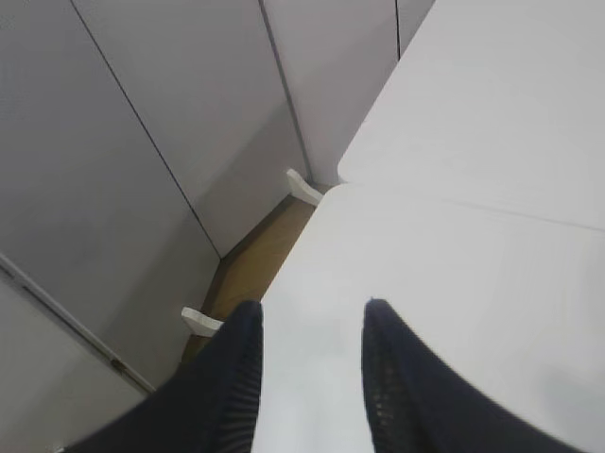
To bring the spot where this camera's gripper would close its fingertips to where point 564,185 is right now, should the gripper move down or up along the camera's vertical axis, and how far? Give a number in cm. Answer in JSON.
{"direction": "up", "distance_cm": 5.6}

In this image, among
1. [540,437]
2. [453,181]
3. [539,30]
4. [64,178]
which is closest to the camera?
[540,437]

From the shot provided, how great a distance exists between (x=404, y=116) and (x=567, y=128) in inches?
6.90

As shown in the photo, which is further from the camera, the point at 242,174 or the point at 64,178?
the point at 242,174

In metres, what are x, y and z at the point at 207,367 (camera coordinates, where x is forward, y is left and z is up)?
(0.085, 0.018, -0.029)

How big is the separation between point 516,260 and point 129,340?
0.81 m

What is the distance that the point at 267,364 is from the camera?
1.255ft

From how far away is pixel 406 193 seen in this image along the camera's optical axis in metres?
0.48

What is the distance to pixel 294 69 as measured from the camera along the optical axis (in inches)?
47.17

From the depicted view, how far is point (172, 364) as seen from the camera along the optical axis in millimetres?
1108

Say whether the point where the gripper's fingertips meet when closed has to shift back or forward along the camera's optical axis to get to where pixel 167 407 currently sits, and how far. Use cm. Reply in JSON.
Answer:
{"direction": "back", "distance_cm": 4.8}

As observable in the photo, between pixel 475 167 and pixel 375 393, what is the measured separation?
1.401 feet

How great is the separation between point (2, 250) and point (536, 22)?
2.750ft

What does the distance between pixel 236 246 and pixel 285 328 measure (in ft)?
3.11

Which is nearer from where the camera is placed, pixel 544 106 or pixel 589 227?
pixel 589 227

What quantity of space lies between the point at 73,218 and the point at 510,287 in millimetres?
717

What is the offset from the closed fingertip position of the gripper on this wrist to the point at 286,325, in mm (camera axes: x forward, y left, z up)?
(283, 17, -68)

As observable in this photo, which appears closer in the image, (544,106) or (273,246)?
(544,106)

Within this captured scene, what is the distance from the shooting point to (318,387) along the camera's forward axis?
0.36 m

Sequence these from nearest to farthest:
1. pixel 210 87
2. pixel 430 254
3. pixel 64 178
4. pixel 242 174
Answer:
1. pixel 430 254
2. pixel 64 178
3. pixel 210 87
4. pixel 242 174

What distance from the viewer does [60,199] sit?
78.9 centimetres

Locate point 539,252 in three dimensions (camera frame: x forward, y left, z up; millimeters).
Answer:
(404, -202, -36)

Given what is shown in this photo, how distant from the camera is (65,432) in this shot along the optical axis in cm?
84.5

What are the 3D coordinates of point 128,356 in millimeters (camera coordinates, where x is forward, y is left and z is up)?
(963, 361, -300)

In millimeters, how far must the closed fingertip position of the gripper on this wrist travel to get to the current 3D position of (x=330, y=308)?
292

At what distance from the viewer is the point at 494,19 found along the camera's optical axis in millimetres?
683

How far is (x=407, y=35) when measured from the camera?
1006mm
